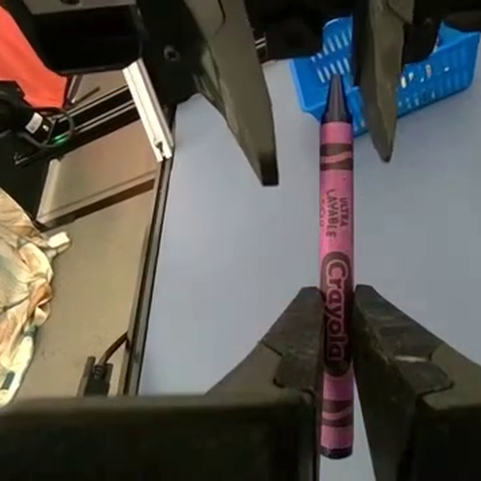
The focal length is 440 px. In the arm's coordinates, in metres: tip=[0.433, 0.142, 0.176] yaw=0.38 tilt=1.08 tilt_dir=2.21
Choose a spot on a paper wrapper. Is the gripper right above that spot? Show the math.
Paper wrapper: at (334, 301)
Going straight down, the gripper lands at: (459, 455)
Gap right in the picture ≈ 0.003 m
Gap up in the picture ≈ -0.001 m
Picture right, in the arm's axes = (cos(yaw), sin(yaw)) = (cos(0.38), sin(0.38)) = (0.929, 0.371)
Picture up, in the arm's axes = (-sin(yaw), cos(yaw)) = (-0.371, 0.929)
Move = gap right · picture right + gap up · picture up = 0.003 · (0.929, 0.371) + (-0.001) · (-0.371, 0.929) = (0.003, 0.000) m
Target = tip + move = (0.433, 0.142) + (0.003, 0.000) = (0.436, 0.142) m
Length of the move = √(0.003² + 0.000²) = 0.003 m
Lined up (within 0.02 m)? 0.003 < 0.02, so yes
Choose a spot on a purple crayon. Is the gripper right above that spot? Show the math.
Purple crayon: at (332, 201)
Going straight down, the gripper lands at: (459, 455)
Gap right in the picture ≈ 0.007 m (measured in the arm's xy plane; from this camera angle, the point appears left of the landing spot)
Gap up in the picture ≈ 0.019 m
Picture right, in the arm's axes = (cos(yaw), sin(yaw)) = (cos(0.38), sin(0.38)) = (0.929, 0.371)
Picture up, in the arm's axes = (-sin(yaw), cos(yaw)) = (-0.371, 0.929)
Move = gap right · picture right + gap up · picture up = 0.007 · (0.929, 0.371) + 0.019 · (-0.371, 0.929) = (-0.001, 0.020) m
Target = tip + move = (0.433, 0.142) + (-0.001, 0.020) = (0.432, 0.162) m
Length of the move = √((-0.001)² + 0.020²) = 0.02002 m
Lined up (within 0.02 m)? 0.02002 ≥ 0.02, so no
